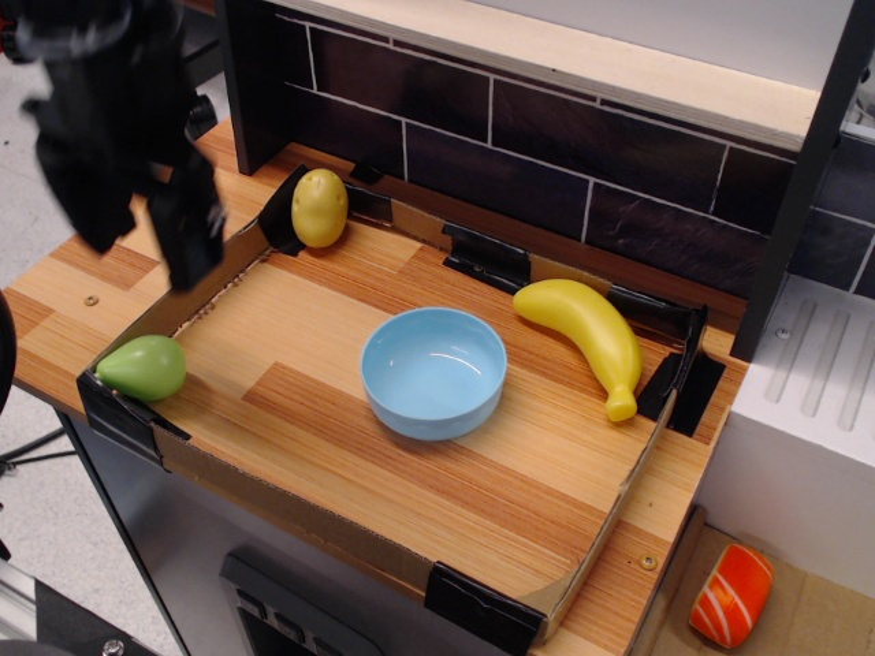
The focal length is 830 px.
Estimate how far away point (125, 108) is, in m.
0.316
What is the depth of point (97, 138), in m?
0.320
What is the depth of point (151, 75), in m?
0.321
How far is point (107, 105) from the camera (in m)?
0.308
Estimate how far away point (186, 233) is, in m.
0.334
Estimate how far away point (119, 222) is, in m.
0.391
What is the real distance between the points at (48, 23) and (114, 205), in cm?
10.9
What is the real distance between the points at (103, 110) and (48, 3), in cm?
4.0
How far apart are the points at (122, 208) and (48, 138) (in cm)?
4.7
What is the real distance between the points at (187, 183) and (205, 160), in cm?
1.4
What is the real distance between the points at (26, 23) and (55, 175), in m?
0.078
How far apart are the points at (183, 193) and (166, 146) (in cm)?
2.0
